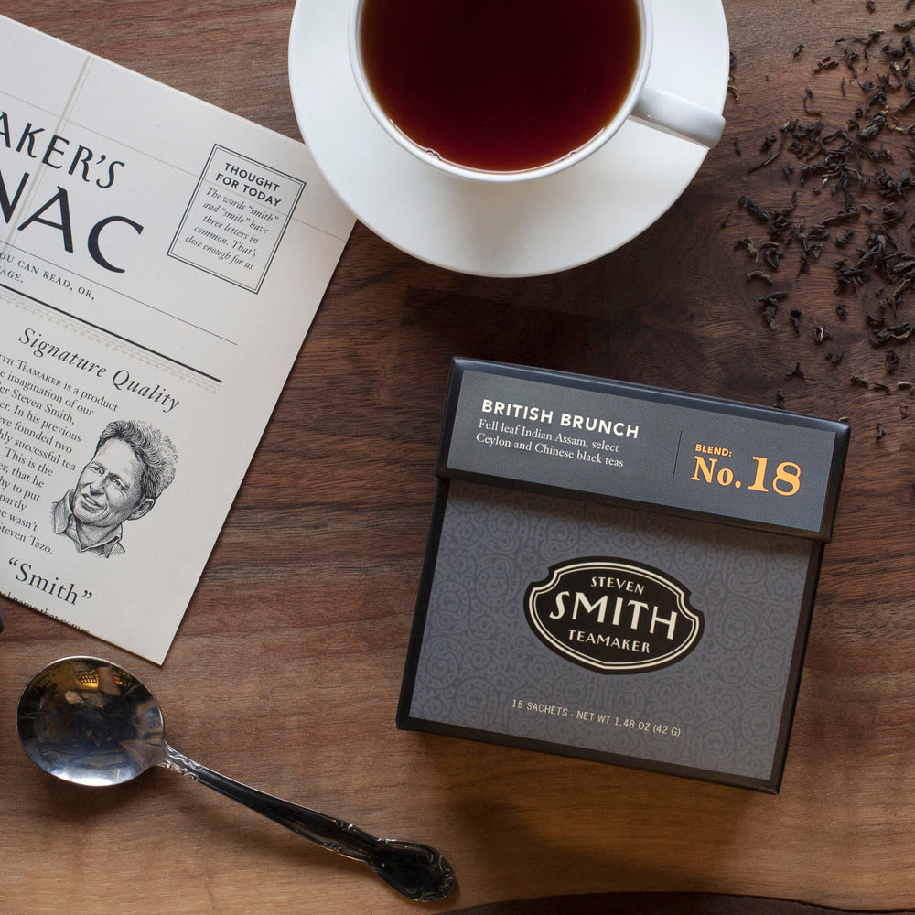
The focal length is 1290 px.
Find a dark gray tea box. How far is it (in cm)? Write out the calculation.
Position in the image: (620, 572)
Opposite edges: (430, 546), (811, 597)
Span in pixels = sqrt((811 - 430)**2 + (597 - 546)**2) = 384 px
Real span ~ 11.8 cm
Distance from the camera = focal length * real span / span in pixels = 1290 * 11.8 / 384 = 39.6 cm
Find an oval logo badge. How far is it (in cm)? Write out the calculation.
Position in the image: (614, 616)
Opposite edges: (524, 599), (702, 629)
Span in pixels = sqrt((702 - 524)**2 + (629 - 599)**2) = 181 px
Real span ~ 5.5 cm
Distance from the camera = focal length * real span / span in pixels = 1290 * 5.5 / 181 = 39.2 cm
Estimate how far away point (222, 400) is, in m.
0.45
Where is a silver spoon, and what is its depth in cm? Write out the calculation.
Position in the image: (134, 741)
Opposite edges: (24, 690), (452, 888)
Span in pixels = sqrt((452 - 24)**2 + (888 - 690)**2) = 472 px
Real span ~ 16.1 cm
Distance from the camera = focal length * real span / span in pixels = 1290 * 16.1 / 472 = 44.0 cm
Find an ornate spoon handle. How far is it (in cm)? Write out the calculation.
Position in the image: (334, 834)
Opposite edges: (166, 758), (452, 887)
Span in pixels = sqrt((452 - 166)**2 + (887 - 758)**2) = 314 px
Real span ~ 10.6 cm
Distance from the camera = focal length * real span / span in pixels = 1290 * 10.6 / 314 = 43.5 cm
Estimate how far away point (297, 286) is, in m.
0.45
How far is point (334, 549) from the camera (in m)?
0.45
